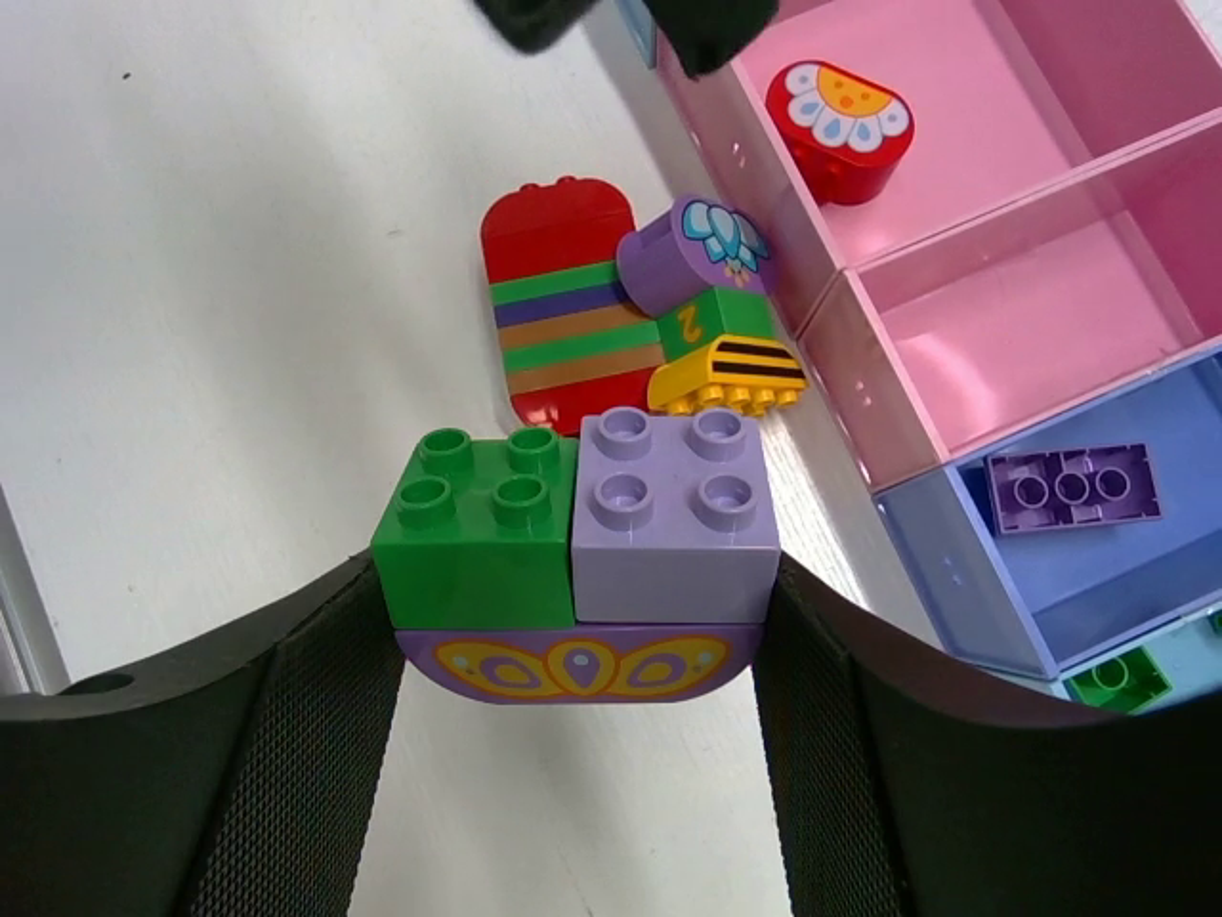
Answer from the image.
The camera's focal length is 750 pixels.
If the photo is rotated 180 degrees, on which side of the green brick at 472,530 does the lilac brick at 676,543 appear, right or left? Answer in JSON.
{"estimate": "left"}

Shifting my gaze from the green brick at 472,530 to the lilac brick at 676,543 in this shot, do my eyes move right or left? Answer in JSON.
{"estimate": "right"}

